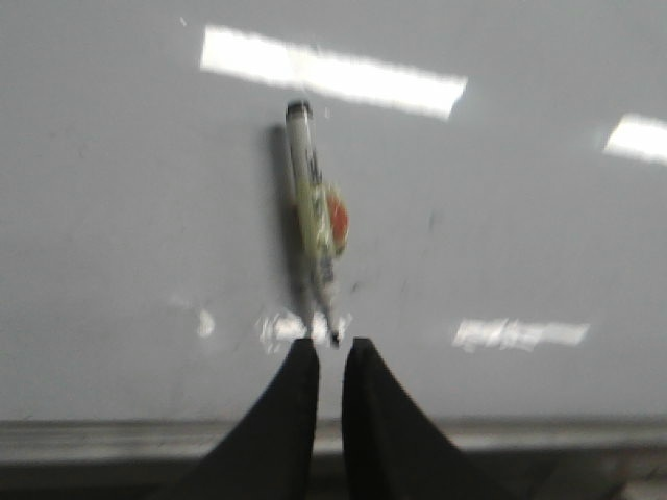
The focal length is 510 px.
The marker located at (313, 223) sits 0.27 m from the camera.
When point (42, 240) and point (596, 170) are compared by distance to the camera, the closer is point (42, 240).
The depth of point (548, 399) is 0.33 m.
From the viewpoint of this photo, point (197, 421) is 0.26 m away.
